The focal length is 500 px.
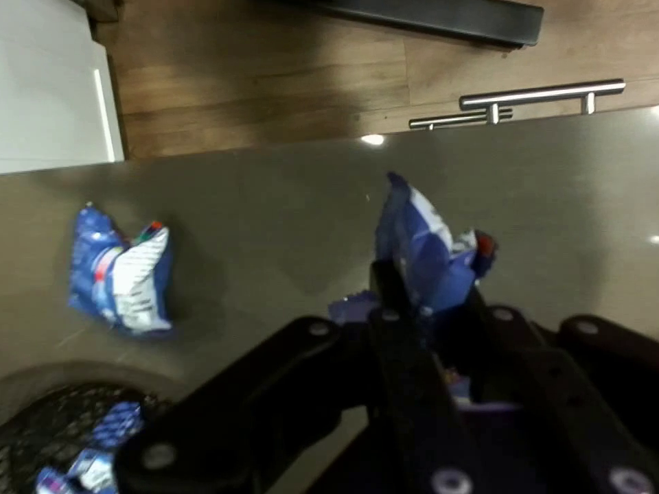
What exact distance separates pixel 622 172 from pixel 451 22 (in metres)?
0.889

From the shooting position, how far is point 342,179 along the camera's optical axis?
0.899 feet

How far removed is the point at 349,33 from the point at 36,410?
1.018m

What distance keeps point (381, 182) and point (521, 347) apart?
17.4 centimetres

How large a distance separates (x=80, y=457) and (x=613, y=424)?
0.290 metres

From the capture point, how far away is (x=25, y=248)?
280mm

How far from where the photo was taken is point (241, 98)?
113.2cm

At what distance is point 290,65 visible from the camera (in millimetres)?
1121

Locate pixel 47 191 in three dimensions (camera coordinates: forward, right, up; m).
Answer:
(0.275, -0.154, 0.030)

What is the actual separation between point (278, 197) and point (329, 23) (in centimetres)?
95.5

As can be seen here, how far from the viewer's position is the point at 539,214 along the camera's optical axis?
0.278 metres

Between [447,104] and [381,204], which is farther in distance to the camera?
[447,104]

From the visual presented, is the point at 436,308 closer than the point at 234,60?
Yes

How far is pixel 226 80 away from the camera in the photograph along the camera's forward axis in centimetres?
112.7

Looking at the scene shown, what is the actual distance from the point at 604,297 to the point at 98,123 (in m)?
1.035

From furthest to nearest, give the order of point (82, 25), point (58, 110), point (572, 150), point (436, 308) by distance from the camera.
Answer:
point (82, 25) → point (58, 110) → point (572, 150) → point (436, 308)

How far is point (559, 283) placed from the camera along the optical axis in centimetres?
28.4

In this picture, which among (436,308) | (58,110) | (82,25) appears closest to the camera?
(436,308)

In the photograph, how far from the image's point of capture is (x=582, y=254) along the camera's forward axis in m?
0.282

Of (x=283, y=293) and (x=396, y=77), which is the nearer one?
(x=283, y=293)

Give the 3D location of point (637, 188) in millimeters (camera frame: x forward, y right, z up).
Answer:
(277, 169, 32)

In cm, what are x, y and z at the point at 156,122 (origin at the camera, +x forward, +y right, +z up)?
(114.4, -39.4, 28.3)

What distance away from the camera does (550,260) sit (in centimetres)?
28.2
